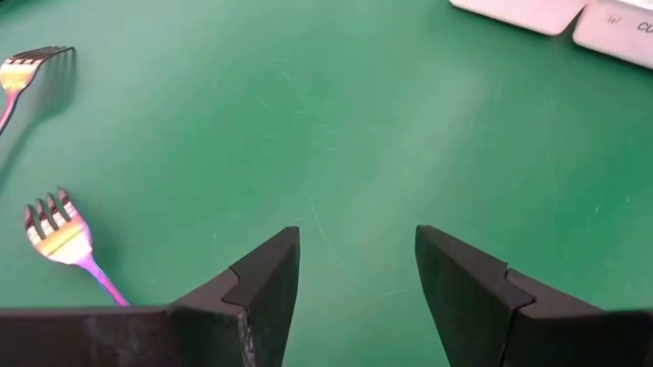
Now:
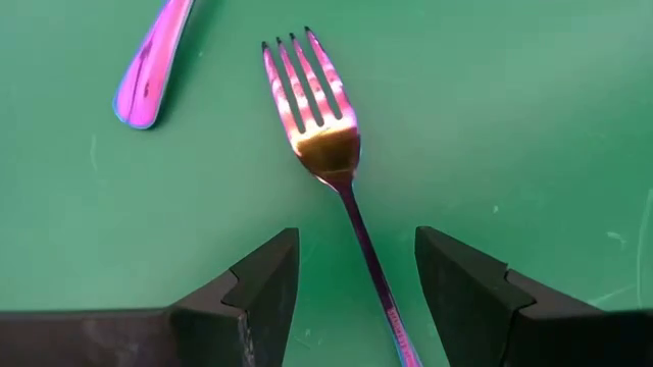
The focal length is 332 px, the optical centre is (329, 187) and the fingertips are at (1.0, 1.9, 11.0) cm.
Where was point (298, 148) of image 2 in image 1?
[43, 250]
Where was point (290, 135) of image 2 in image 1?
[34, 243]
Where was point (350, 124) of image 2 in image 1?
[79, 224]
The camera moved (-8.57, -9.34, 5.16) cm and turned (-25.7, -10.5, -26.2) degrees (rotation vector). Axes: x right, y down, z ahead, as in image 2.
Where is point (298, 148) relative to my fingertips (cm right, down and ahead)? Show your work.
Same point in image 1: (43, 250)
Lens distortion: small
With the camera's turn undone = (43, 250) rotated by (25.7, 10.5, 26.2) degrees = (148, -13)
Parallax in y = -13 - 148 = -161 px
Pixels from centre = -13 - 187 = -200 px
Depth = (focal length * move down - pixels from centre * move ahead) / parallax = (332 * (-9.34) - (-200) * 5.16) / (-161) = (-3100.88 - (-1032)) / (-161) = -2068.88 / (-161) = 12.9 cm
Right of the camera = (x - centre x) * depth / focal length = (298 - 329) * 12.9 / 332 = -1.2 cm
Down from the camera = (y - centre y) * depth / focal length = (148 - 187) * 12.9 / 332 = -1.5 cm
From the fingertips = (right, down, depth) - fingertips = (-1.2, -1.5, 12.9) - (1.0, 1.9, 11.0) = (-2.2, -3.4, 1.9) cm
Would the fingertips close on that exact spot? no
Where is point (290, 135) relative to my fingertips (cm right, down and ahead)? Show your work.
Same point in image 1: (34, 243)
Lens distortion: small
With the camera's turn undone = (34, 243) rotated by (25.7, 10.5, 26.2) degrees = (141, -24)
Parallax in y = -24 - 135 = -159 px
Pixels from centre = -24 - 187 = -211 px
Depth = (focal length * move down - pixels from centre * move ahead) / parallax = (332 * (-9.34) - (-211) * 5.16) / (-159) = (-3100.88 - (-1088.76)) / (-159) = -2012.12 / (-159) = 12.7 cm
Right of the camera = (x - centre x) * depth / focal length = (290 - 329) * 12.7 / 332 = -1.5 cm
Down from the camera = (y - centre y) * depth / focal length = (135 - 187) * 12.7 / 332 = -2.0 cm
From the fingertips = (right, down, depth) - fingertips = (-1.5, -2.0, 12.7) - (1.0, 1.9, 11.0) = (-2.5, -3.9, 1.7) cm
Would the fingertips close on that exact spot? no
